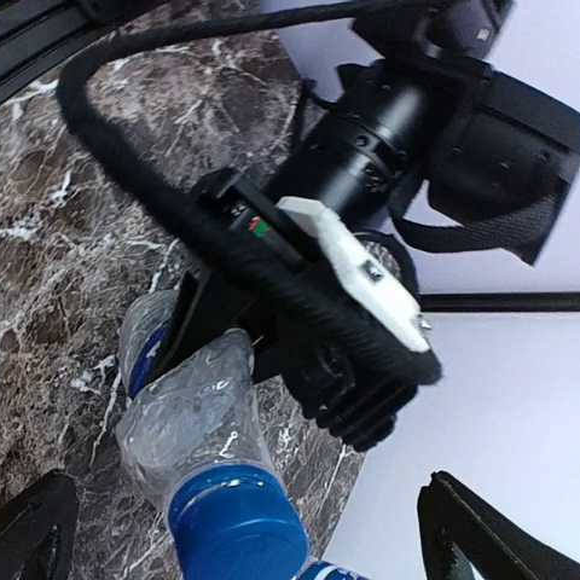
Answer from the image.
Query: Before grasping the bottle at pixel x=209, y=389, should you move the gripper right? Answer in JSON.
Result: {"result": false}
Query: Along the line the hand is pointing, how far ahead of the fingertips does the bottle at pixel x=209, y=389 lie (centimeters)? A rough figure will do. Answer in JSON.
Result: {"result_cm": 5}
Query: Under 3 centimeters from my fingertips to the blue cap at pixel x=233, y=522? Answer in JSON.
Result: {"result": true}
